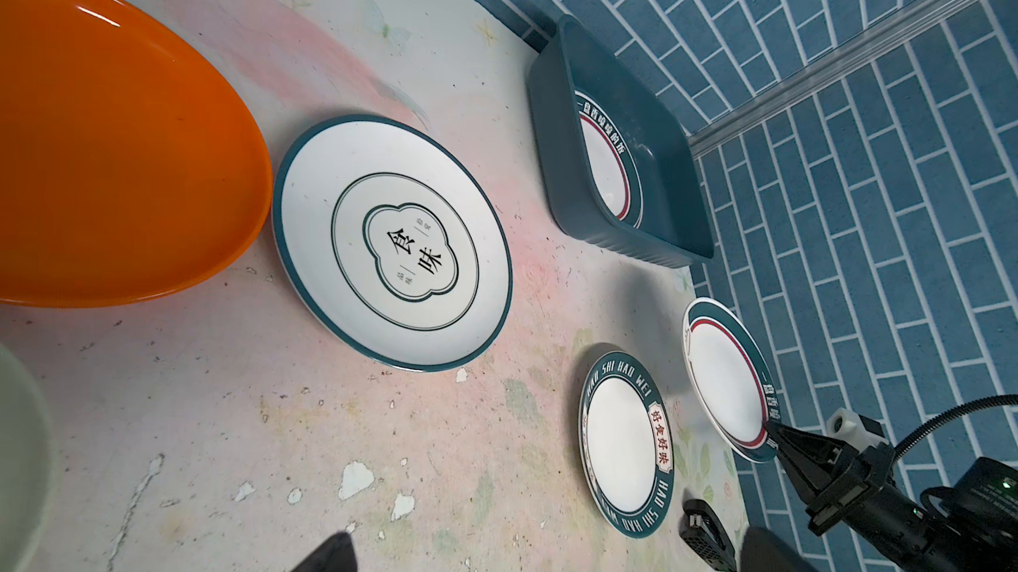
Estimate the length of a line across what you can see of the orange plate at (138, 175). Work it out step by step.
Physical size: about 14.0 cm
Edge pixels: (136, 8), (136, 300)
Apparent size = 300 - 8 = 292 px
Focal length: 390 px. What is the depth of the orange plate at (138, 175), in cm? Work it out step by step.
Depth = focal length * physical size / apparent size = 390 * 14.0 / 292 = 18.7 cm
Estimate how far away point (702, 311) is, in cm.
45.3
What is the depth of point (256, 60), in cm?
25.4
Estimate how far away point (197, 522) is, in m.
0.18
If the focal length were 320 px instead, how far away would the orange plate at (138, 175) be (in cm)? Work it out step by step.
Depth = focal length * physical size / apparent size = 320 * 14.0 / 292 = 15.3 cm
